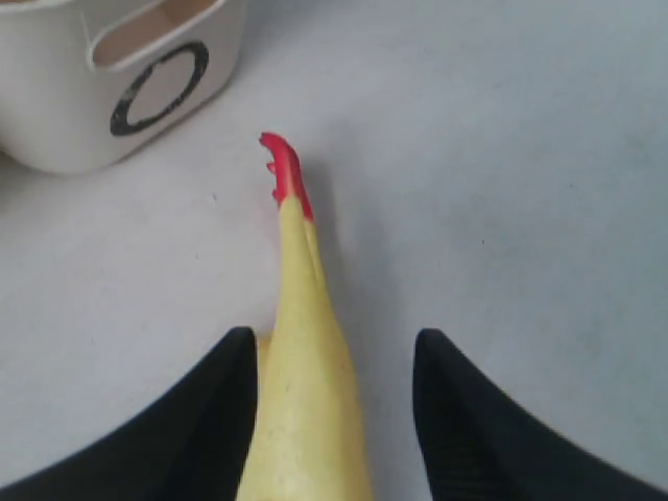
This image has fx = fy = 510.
the yellow chicken leg near (309,365) left or right of hand:
left
the yellow chicken leg near (309,365) above/below tool axis (wrist cam) (mm):
58 down
